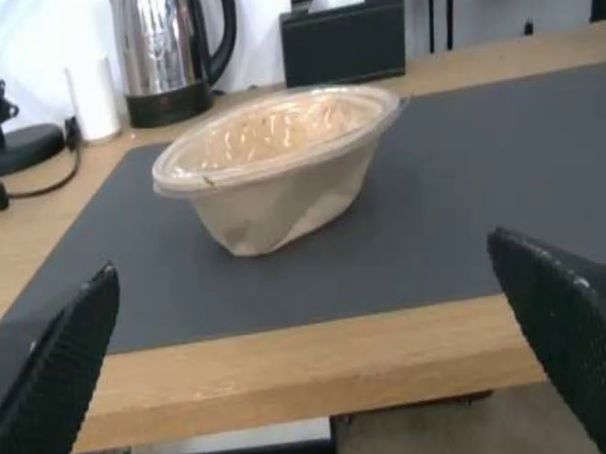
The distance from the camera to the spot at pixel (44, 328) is 87 mm.
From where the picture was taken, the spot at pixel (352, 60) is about 763 mm away.
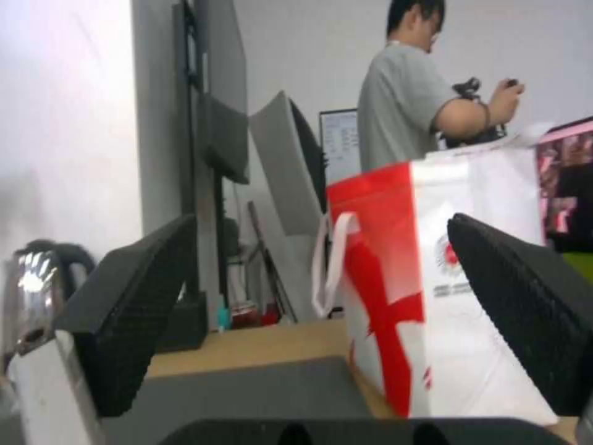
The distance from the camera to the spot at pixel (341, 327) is 863 mm.
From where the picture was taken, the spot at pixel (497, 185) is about 402 mm away.
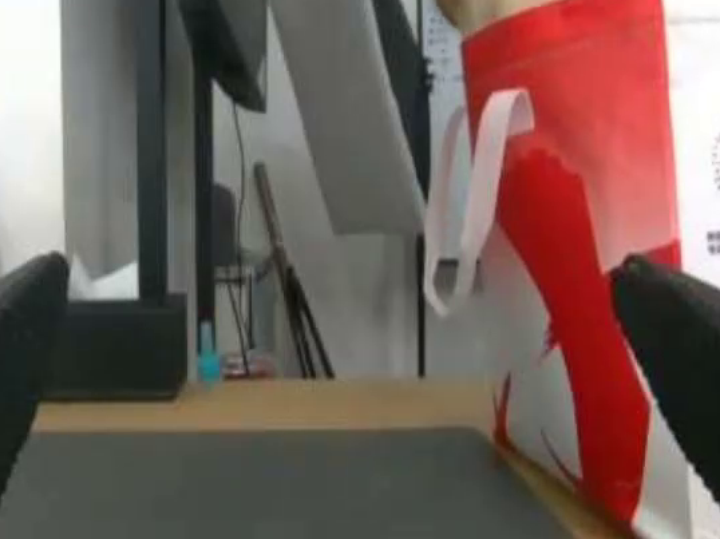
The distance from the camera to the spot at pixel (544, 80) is 464 mm.
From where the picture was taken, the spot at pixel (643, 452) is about 444 mm away.
